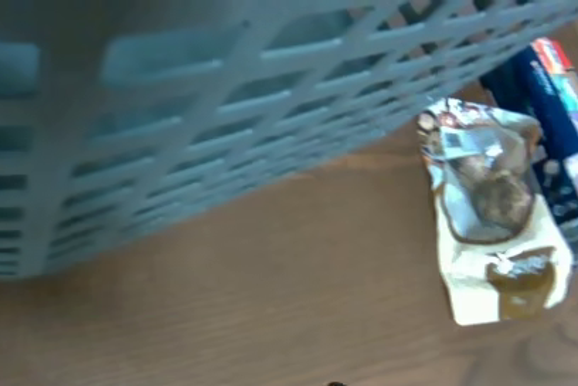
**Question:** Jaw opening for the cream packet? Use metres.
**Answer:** approx. 0.09 meters

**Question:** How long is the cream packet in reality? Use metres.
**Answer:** approx. 0.21 meters

